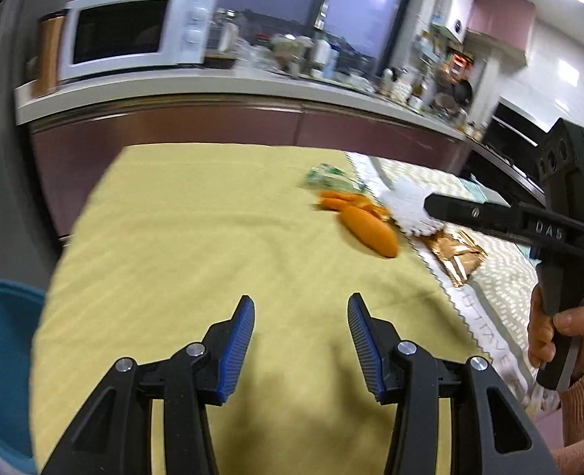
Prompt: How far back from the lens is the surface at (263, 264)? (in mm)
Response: 203 millimeters.

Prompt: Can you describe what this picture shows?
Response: A black robot gripper with blue fingertips reaches over a yellowish-green table in a kitchen, with a few small items including an orange carrot-like object at the far side, and a person's hand holding another black gripper device at the right.

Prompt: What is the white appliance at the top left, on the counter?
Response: A microwave oven.

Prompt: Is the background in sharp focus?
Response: No, it's somewhat blurry.

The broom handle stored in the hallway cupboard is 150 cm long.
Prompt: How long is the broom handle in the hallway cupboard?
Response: The broom handle is 150 cm long.

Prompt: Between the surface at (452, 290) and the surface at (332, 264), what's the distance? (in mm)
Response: 144 millimeters.

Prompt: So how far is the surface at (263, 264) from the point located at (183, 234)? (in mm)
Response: 75 millimeters.

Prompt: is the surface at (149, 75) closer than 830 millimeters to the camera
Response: Yes.

